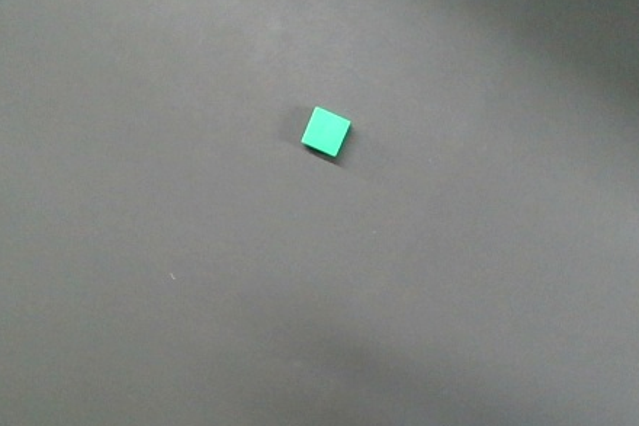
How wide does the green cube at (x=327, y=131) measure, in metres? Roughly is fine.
0.04 m.
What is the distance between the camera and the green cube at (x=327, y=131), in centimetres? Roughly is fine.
53 cm.
